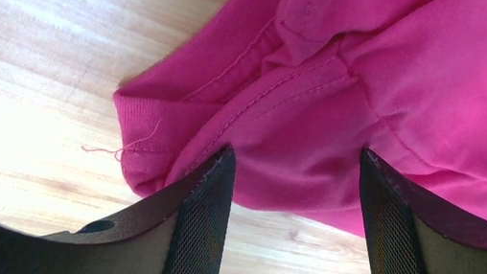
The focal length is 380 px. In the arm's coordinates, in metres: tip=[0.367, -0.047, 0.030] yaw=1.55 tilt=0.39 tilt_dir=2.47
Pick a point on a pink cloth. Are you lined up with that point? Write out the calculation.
Pink cloth: pixel (428, 37)
Spot straight below the gripper: (296, 159)
Offset right in the picture ≈ 0.047 m
Offset up in the picture ≈ 0.047 m
Picture right, in the arm's axes = (cos(yaw), sin(yaw)) = (cos(1.55), sin(1.55)) = (0.021, 1.000)
Picture up, in the arm's axes = (-sin(yaw), cos(yaw)) = (-1.000, 0.021)
Move = offset right × picture right + offset up × picture up = 0.047 × (0.021, 1.000) + 0.047 × (-1.000, 0.021) = (-0.046, 0.048) m
Target = tip + move = (0.367, -0.047) + (-0.046, 0.048) = (0.321, 0.001) m
Distance to move = √((-0.046)² + 0.048²) = 0.066 m
Lined up (within 0.02 m)? 0.066 ≥ 0.02, so no
